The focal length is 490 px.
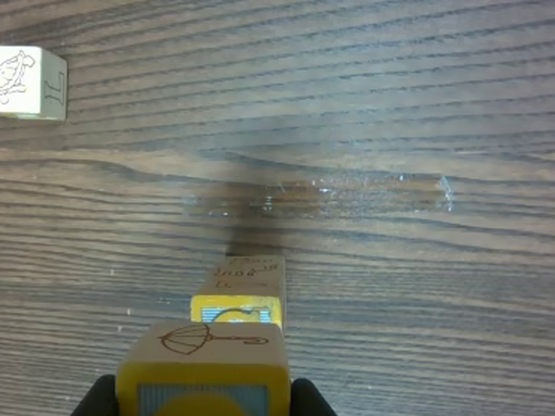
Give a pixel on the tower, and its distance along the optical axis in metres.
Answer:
(240, 284), 0.172 metres

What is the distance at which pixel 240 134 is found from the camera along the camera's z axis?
0.794 ft

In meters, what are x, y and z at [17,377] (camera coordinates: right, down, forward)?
(-0.145, 0.095, 0.250)

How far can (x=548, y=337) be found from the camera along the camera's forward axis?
0.801 ft

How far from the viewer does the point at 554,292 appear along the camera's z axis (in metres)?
0.243

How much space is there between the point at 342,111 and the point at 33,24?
164 mm

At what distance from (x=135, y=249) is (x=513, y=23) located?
0.691ft

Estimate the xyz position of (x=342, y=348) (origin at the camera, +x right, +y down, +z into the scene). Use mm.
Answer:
(32, 71, 246)

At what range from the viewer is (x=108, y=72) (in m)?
0.242

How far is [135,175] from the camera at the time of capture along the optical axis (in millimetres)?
244

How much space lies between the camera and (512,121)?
0.240 m

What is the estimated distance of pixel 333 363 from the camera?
0.247 meters

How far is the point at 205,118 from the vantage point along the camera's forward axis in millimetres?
242

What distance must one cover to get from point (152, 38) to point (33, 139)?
82mm

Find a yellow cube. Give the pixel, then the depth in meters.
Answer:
(202, 394), 0.079 meters

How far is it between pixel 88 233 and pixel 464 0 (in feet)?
0.704
